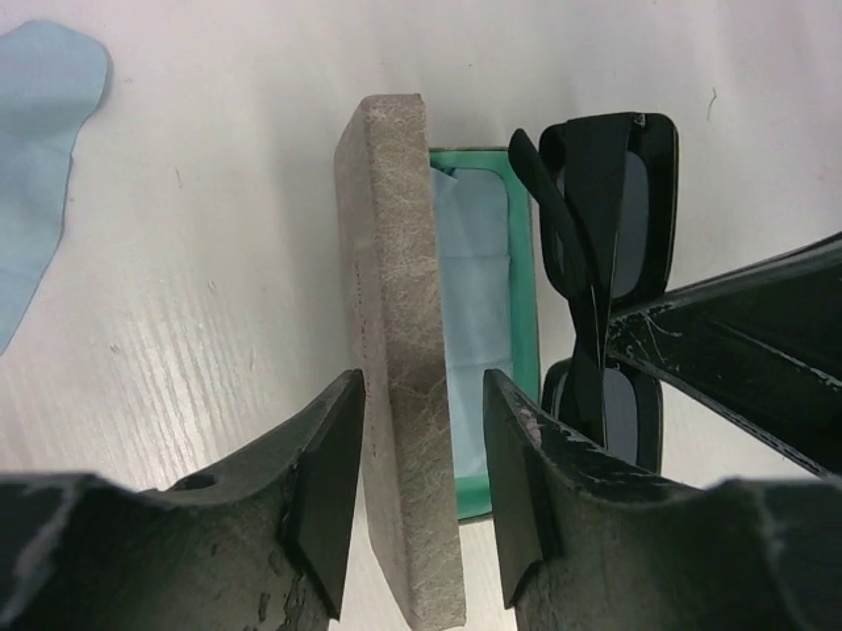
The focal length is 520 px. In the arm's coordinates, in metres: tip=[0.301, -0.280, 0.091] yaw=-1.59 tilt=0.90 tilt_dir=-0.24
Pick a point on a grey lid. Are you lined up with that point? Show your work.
Grey lid: at (395, 329)
Going straight down, the gripper lands at: (421, 380)
Offset right in the image ≈ -0.008 m
Offset up in the image ≈ 0.016 m
Image right, in the arm's axes = (cos(yaw), sin(yaw)) = (cos(-1.59), sin(-1.59)) = (-0.019, -1.000)
Image up, in the arm's axes = (-sin(yaw), cos(yaw)) = (1.000, -0.019)
Move = offset right × image right + offset up × image up = -0.008 × (-0.019, -1.000) + 0.016 × (1.000, -0.019) = (0.016, 0.008) m
Goal = tip + move = (0.301, -0.280) + (0.016, 0.008) = (0.317, -0.272) m
Distance to move = √(0.016² + 0.008²) = 0.018 m
Lined up (within 0.02 m)? 0.018 < 0.02, so yes
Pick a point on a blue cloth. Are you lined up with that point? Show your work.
Blue cloth: at (474, 289)
Going straight down, the gripper lands at: (421, 380)
Offset right in the image ≈ 0.044 m
Offset up in the image ≈ 0.030 m
Image right, in the arm's axes = (cos(yaw), sin(yaw)) = (cos(-1.59), sin(-1.59)) = (-0.019, -1.000)
Image up, in the arm's axes = (-sin(yaw), cos(yaw)) = (1.000, -0.019)
Move = offset right × image right + offset up × image up = 0.044 × (-0.019, -1.000) + 0.030 × (1.000, -0.019) = (0.029, -0.045) m
Goal = tip + move = (0.301, -0.280) + (0.029, -0.045) = (0.330, -0.325) m
Distance to move = √(0.029² + (-0.045)²) = 0.054 m
Lined up (within 0.02 m)? 0.054 ≥ 0.02, so no
